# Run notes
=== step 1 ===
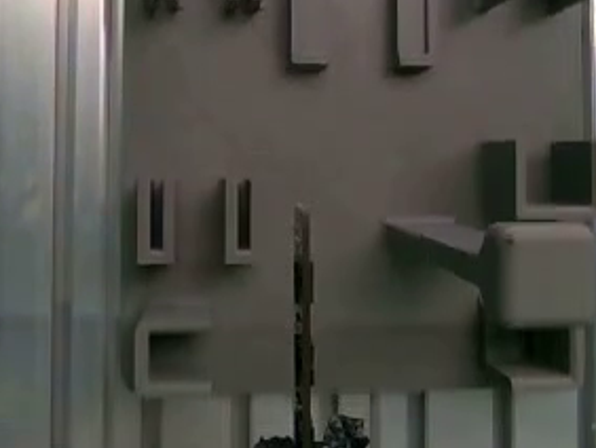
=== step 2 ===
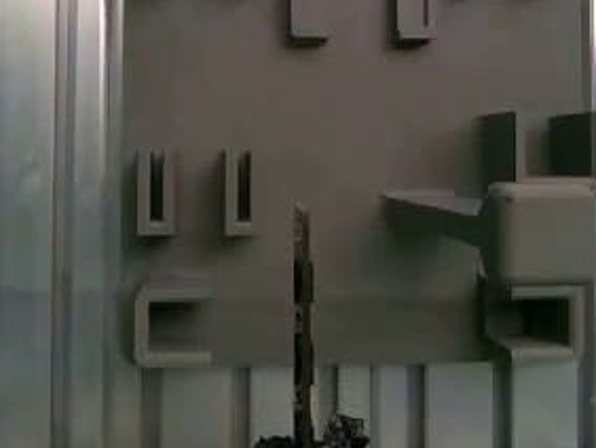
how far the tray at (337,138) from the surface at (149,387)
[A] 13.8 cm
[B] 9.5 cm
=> A
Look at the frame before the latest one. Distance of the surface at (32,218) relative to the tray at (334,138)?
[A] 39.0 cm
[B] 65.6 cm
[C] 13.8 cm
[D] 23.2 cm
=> C
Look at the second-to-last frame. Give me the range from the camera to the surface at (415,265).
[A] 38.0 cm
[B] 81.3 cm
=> A
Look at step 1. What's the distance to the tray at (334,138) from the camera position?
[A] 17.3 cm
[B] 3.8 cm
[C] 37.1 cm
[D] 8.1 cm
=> C
